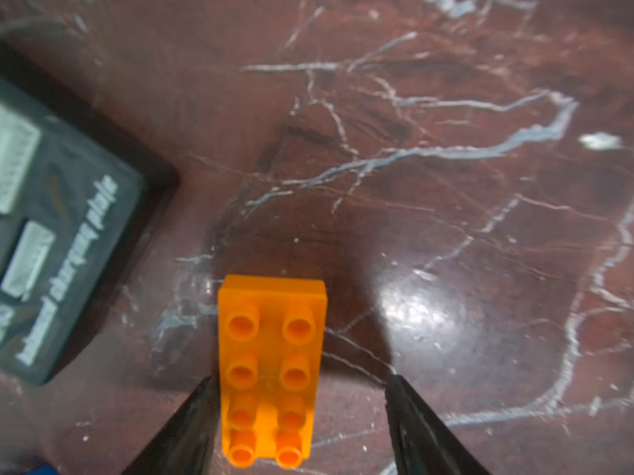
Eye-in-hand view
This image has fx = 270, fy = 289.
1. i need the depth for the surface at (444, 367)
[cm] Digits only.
10.1
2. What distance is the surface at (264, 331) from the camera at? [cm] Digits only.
7.7
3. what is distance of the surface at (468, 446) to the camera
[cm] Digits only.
11.5
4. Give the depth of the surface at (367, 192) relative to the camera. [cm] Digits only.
7.9
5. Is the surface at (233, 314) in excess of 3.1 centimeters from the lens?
Yes.
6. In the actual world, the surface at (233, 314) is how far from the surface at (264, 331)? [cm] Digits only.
1.1
